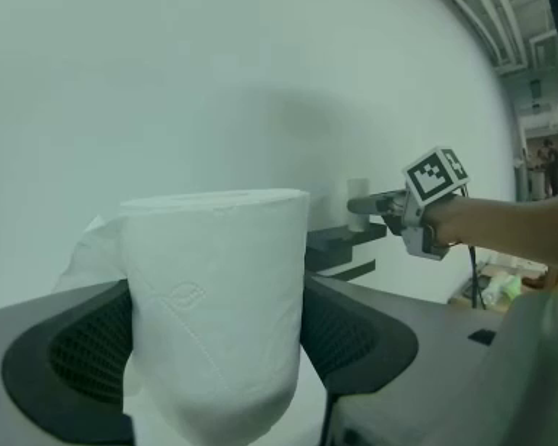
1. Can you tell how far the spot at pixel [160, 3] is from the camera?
24.1cm.
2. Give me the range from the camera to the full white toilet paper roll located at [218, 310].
6.6cm.
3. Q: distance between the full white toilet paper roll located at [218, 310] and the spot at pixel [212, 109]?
35.2cm.
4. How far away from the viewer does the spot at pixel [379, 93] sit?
55.2cm.
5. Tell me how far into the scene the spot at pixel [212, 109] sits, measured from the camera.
32.5cm.
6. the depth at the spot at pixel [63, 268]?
23.6cm.
